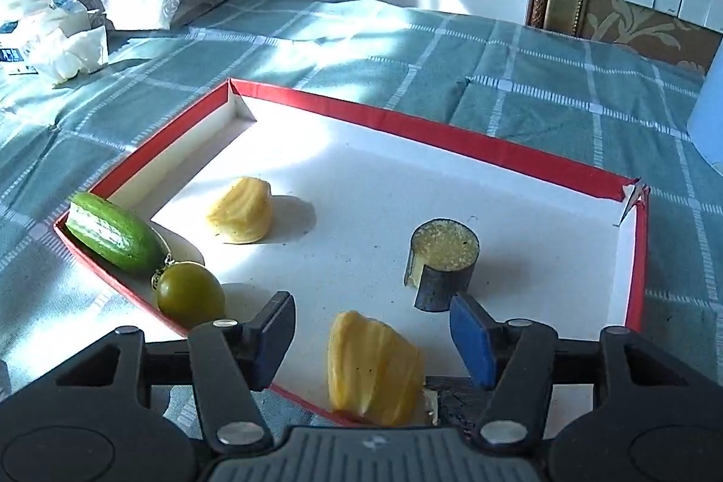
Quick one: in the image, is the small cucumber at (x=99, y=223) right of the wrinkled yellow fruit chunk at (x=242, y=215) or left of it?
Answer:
Left.
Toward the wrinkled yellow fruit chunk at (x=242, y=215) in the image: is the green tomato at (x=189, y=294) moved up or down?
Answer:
Up.
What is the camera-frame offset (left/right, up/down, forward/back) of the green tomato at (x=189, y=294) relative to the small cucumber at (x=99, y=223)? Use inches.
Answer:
Right: 2.8 inches, down: 1.2 inches, back: 1.1 inches.
